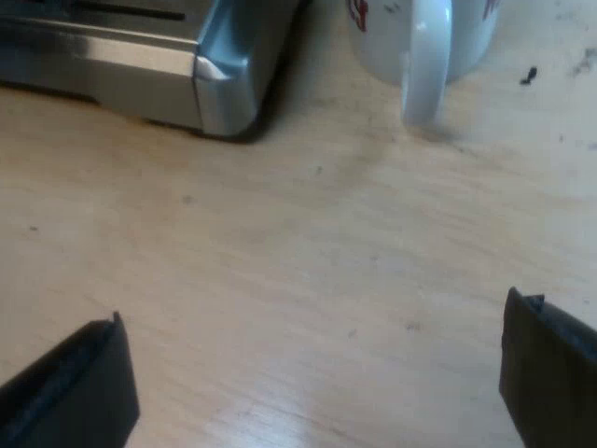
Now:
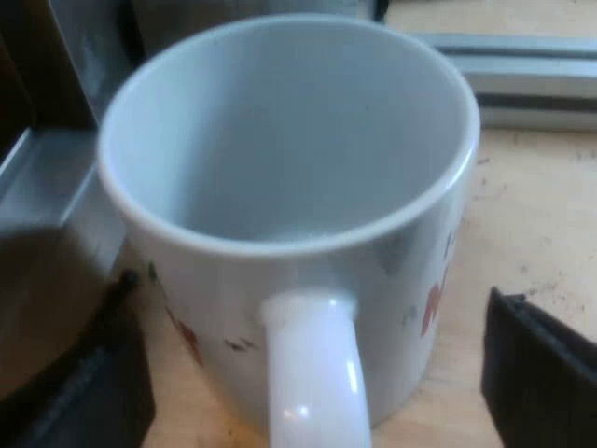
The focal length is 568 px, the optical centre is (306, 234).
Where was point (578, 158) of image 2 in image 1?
out of view
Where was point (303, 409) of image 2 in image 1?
[423, 23]
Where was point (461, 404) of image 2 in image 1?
[497, 79]
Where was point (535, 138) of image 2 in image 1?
out of view
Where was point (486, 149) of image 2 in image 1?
out of view
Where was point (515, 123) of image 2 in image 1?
out of view
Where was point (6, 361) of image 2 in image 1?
[267, 28]
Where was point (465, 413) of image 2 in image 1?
[498, 84]
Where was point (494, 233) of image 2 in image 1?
out of view
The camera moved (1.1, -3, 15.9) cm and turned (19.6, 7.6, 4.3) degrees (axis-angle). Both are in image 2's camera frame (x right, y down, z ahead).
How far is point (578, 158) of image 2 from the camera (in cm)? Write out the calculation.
Same point in image 1: out of view, so can't triangulate
Depth ≈ 24.1 cm
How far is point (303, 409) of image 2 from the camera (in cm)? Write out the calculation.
Same point in image 1: (423, 23)
Lens distortion: small
Corrected for the turn = (423, 23) rotated by (-19.6, -7.6, -4.3) degrees = (333, 223)
Disparity in y = 223 − 409 = -186 px
Pixels from centre = 223 − 234 = -11 px
Depth = (focal length × move down − pixels from centre × move ahead) / disparity = (568 × (-3) − (-11) × 15.9) / (-186) = (-1704 − (-174.9)) / (-186) = -1529.1 / (-186) = 8.2 cm
